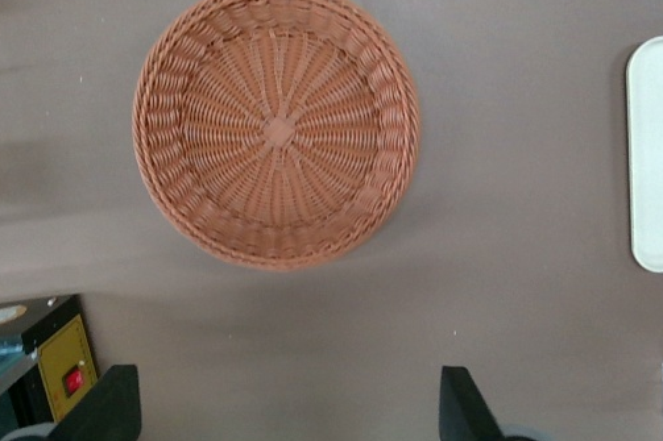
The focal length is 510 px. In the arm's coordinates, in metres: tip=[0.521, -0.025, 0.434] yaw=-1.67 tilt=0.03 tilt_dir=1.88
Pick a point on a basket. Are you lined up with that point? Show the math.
Basket: at (277, 115)
Spot straight below the gripper: (329, 191)
Gap right in the image ≈ -0.057 m
Gap up in the image ≈ 0.085 m
Image right, in the arm's axes = (cos(yaw), sin(yaw)) = (cos(-1.67), sin(-1.67)) = (-0.099, -0.995)
Image up, in the arm's axes = (-sin(yaw), cos(yaw)) = (0.995, -0.099)
Move = gap right · image right + gap up · image up = -0.057 · (-0.099, -0.995) + 0.085 · (0.995, -0.099) = (0.090, 0.048) m
Goal = tip + move = (0.521, -0.025) + (0.090, 0.048) = (0.611, 0.023) m
Distance to move = √(0.090² + 0.048²) = 0.102 m
Lined up (within 0.02 m)? 0.102 ≥ 0.02, so no
